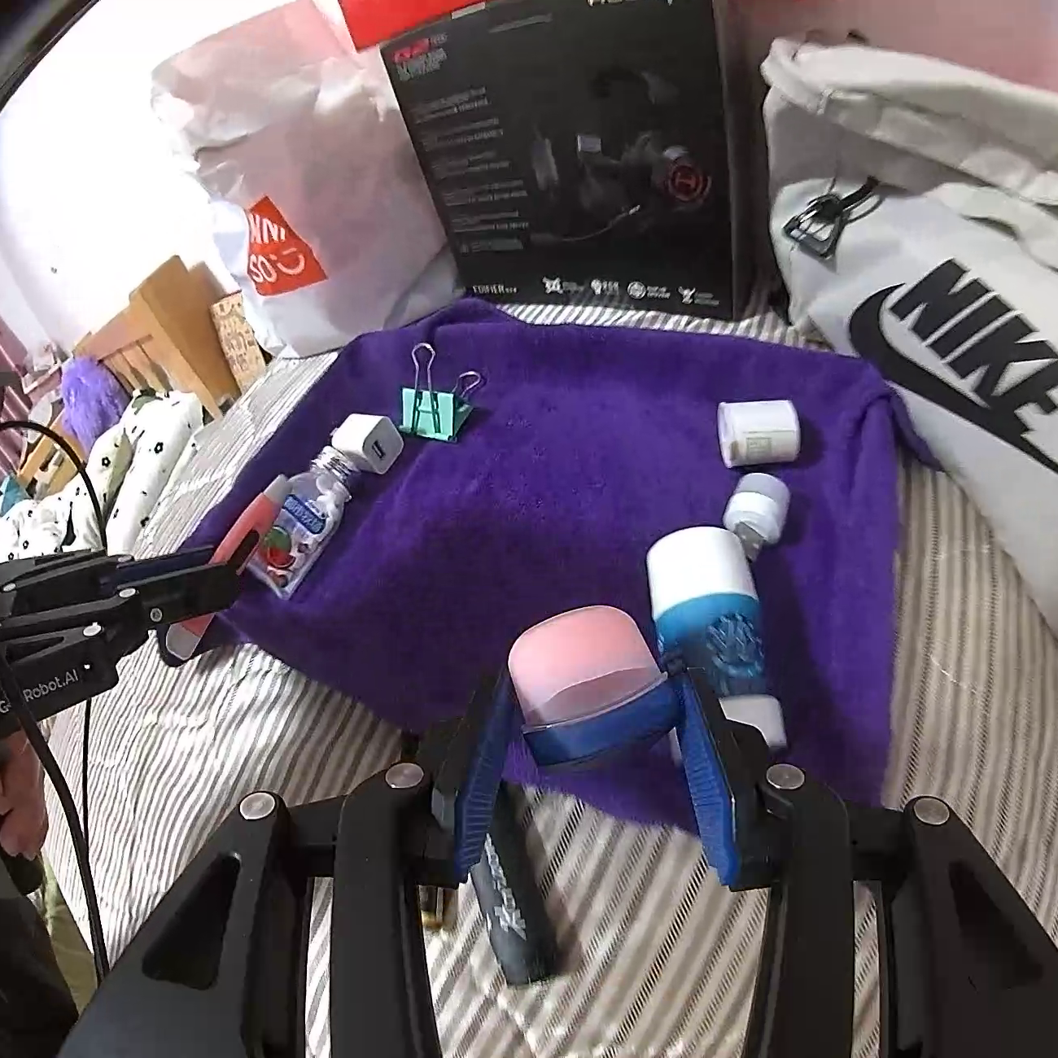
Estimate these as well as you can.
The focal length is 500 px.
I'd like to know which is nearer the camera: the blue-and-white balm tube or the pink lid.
The pink lid
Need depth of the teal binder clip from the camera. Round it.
10 inches
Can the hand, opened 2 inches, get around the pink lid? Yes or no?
Yes
